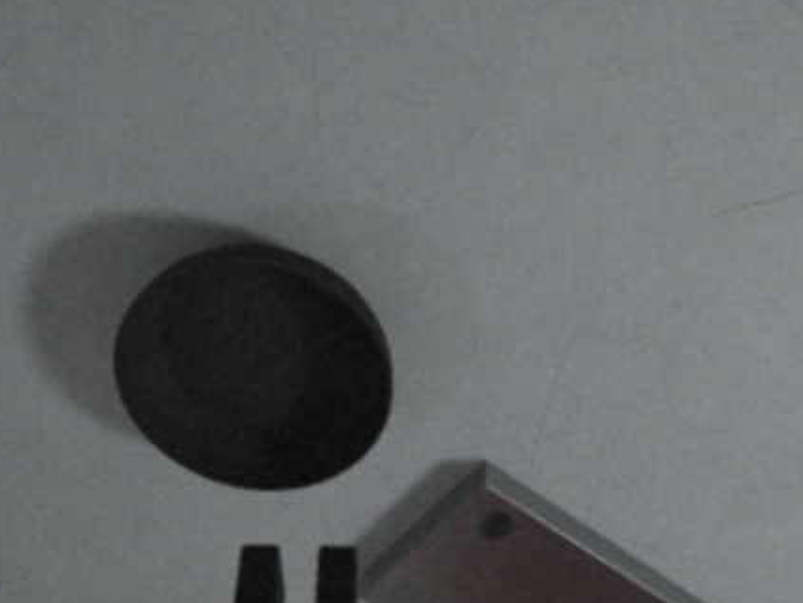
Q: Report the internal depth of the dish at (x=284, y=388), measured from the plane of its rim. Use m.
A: 0.022
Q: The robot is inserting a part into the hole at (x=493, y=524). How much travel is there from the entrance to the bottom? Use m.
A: 0.007
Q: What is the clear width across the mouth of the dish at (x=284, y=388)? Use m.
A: 0.084
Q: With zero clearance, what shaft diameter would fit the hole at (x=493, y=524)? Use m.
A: 0.014
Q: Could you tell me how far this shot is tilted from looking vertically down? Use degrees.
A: 29
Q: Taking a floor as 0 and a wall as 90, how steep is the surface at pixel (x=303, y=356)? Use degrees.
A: 0
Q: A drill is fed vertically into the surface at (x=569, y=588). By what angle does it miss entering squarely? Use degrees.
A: 0
